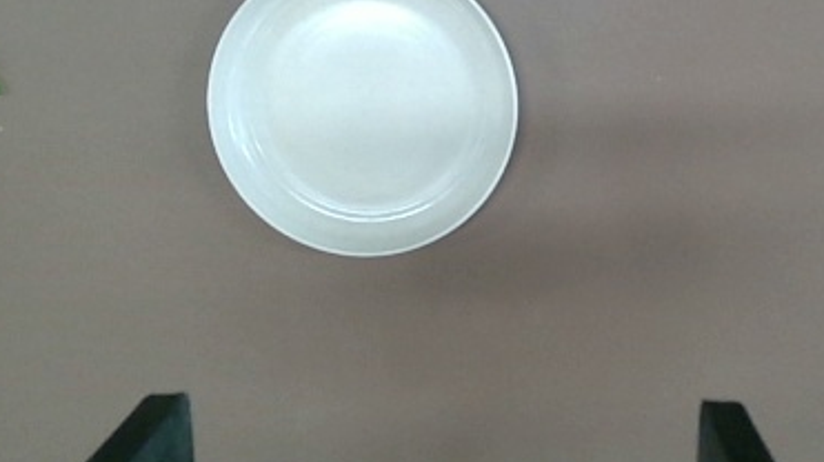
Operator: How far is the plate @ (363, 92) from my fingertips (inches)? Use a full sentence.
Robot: The gap between the jaw tips and the plate is about 16.6 inches.
